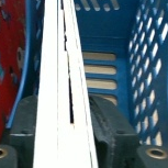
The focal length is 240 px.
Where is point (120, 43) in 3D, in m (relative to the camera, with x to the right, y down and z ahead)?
(0.042, -0.048, 0.302)

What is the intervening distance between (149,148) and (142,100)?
0.124m

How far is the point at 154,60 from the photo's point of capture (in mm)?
177

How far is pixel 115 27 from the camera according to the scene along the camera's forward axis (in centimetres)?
29.0

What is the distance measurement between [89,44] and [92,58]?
0.88 inches

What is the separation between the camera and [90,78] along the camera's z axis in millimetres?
269

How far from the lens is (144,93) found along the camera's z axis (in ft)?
0.632

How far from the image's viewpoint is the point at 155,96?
6.35 inches

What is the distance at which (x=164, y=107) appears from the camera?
0.470ft

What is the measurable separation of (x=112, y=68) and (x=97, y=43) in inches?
1.61

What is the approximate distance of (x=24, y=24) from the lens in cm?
22.5

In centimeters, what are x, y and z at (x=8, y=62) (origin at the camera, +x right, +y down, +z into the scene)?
(-5.6, -1.6, 17.0)

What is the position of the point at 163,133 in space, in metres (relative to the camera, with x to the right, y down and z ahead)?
(0.042, 0.027, 0.138)

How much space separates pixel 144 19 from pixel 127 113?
8.7 cm

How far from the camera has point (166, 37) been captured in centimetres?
15.5

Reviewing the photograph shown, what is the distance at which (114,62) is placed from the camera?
288 mm

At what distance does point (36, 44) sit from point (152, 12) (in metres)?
0.096
